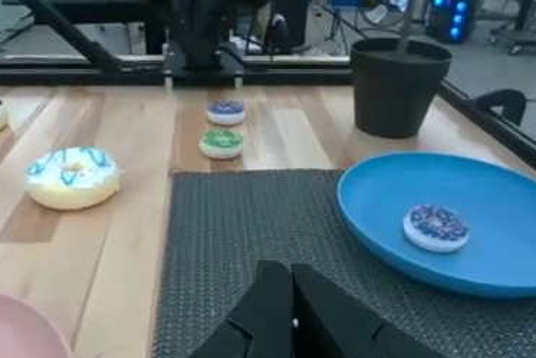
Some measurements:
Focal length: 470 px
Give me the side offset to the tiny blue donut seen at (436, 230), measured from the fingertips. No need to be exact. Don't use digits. right: fourteen centimetres
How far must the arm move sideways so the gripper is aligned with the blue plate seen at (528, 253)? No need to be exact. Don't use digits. right: twenty-two centimetres
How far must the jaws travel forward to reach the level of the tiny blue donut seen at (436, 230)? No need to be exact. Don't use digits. twenty-five centimetres
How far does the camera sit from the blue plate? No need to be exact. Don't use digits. thirty-seven centimetres
